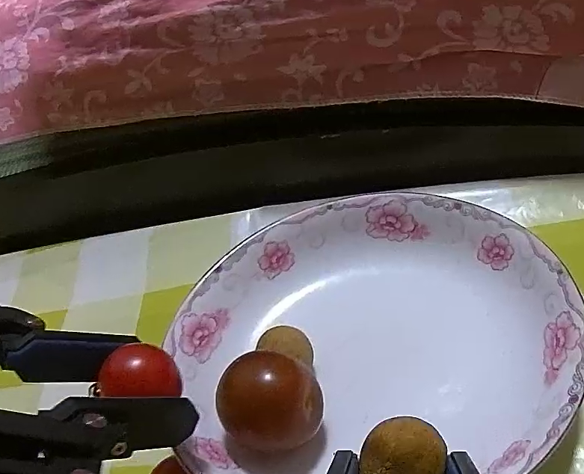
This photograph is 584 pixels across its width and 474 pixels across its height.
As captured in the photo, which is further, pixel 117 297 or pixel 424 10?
pixel 117 297

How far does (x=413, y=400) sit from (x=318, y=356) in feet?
0.166

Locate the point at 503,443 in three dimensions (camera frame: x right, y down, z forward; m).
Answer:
(0.077, 0.076, 0.184)

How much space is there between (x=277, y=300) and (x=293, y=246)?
1.19 inches

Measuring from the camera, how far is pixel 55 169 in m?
0.372

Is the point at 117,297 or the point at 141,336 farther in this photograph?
the point at 117,297

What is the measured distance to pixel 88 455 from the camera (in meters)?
0.135

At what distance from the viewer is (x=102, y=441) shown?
0.460 ft

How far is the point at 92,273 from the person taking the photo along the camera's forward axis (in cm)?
34.8

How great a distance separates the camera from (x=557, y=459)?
0.186 m

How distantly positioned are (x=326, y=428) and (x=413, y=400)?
0.127 feet

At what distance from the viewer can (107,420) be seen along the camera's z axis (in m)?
0.153

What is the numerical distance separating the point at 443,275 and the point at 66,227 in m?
0.273

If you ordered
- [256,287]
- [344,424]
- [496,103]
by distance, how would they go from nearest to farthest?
[344,424] → [256,287] → [496,103]

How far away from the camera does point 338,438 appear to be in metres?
0.214

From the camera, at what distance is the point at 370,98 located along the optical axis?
0.315 metres

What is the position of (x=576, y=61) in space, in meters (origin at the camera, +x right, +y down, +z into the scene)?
(0.156, -0.108, 0.279)

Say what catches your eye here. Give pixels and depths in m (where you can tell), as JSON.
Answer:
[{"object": "small brown longan", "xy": [284, 343]}, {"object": "red cherry tomato", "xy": [138, 371], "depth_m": 0.185}, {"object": "dark red tomato", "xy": [269, 401], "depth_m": 0.197}]
